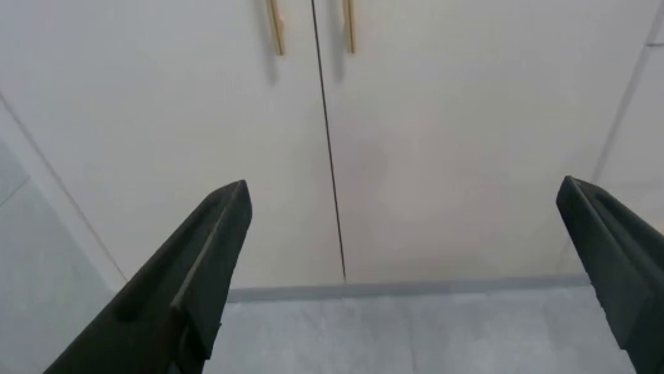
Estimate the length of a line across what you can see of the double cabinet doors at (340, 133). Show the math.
Actual size ≈ 78.0 cm
Opposite edges: (28, 133), (607, 133)
Apparent size = 607 - 28 = 579 px
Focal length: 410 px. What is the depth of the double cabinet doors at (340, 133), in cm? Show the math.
Depth = focal length * actual size / apparent size = 410 * 78.0 / 579 = 55.2 cm
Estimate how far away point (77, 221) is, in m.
0.62
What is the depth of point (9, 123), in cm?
50.8
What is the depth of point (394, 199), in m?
0.64
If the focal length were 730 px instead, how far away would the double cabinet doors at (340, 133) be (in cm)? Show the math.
Depth = focal length * actual size / apparent size = 730 * 78.0 / 579 = 98.3 cm
